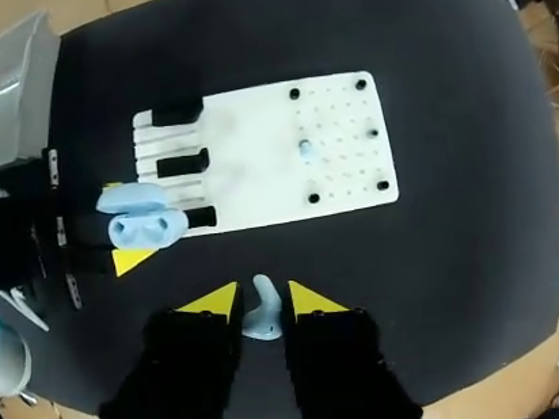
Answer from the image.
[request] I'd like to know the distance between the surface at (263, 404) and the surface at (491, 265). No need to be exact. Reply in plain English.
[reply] About 37 cm apart.
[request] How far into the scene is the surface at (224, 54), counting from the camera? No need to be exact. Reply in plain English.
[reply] The surface at (224, 54) sits about 32 cm away.
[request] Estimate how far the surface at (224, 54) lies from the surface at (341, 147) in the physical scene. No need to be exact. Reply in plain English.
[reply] Around 18 cm.
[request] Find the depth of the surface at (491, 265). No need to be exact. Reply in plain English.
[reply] Roughly 32 cm.
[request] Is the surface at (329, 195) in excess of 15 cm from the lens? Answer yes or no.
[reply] Yes
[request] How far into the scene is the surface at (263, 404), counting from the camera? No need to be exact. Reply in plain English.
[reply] 33 cm, roughly.
